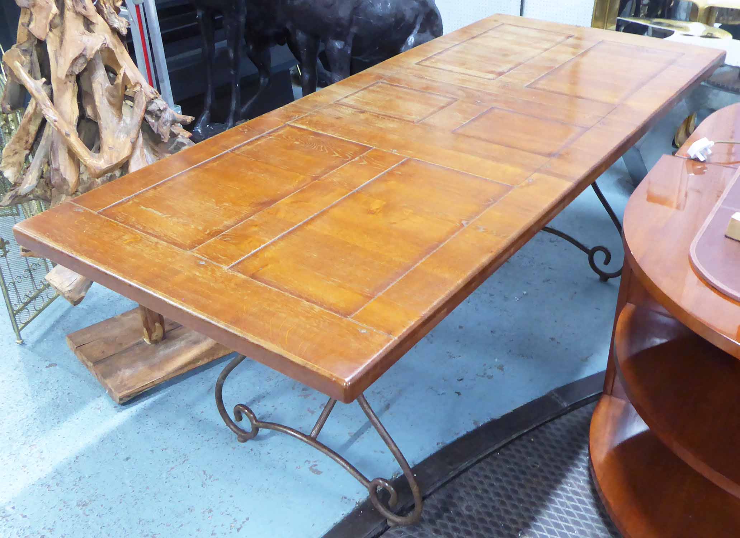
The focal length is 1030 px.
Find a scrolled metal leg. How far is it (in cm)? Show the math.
Location: (329, 451)
Edge pixels: (217, 386), (421, 497)
Span in the image = sqrt((421 - 217)^2 + (497 - 386)^2) = 232 px
True span ≈ 60.2 cm
Distance from the camera = focal length * true span / span in the image = 1030 * 60.2 / 232 = 267.3 cm
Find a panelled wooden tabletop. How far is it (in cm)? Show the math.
Location: (373, 192)
Edge pixels: (119, 290), (720, 57)
Span in the image = sqrt((720 - 119)^2 + (290 - 57)^2) = 645 px
True span ≈ 154.1 cm
Distance from the camera = focal length * true span / span in the image = 1030 * 154.1 / 645 = 246.1 cm
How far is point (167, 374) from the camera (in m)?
3.116
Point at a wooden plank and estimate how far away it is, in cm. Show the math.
Location: (137, 356)
Edge pixels: (75, 354), (231, 352)
Span in the image = sqrt((231 - 75)^2 + (354 - 352)^2) = 156 px
True span ≈ 48.1 cm
Distance from the camera = focal length * true span / span in the image = 1030 * 48.1 / 156 = 317.6 cm
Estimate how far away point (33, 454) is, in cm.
290.0
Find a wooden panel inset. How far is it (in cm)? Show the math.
Location: (371, 235)
Edge pixels: (267, 284), (507, 186)
Span in the image = sqrt((507 - 267)^2 + (284 - 186)^2) = 259 px
True span ≈ 57.8 cm
Distance from the camera = focal length * true span / span in the image = 1030 * 57.8 / 259 = 229.9 cm
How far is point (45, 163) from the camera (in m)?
3.144
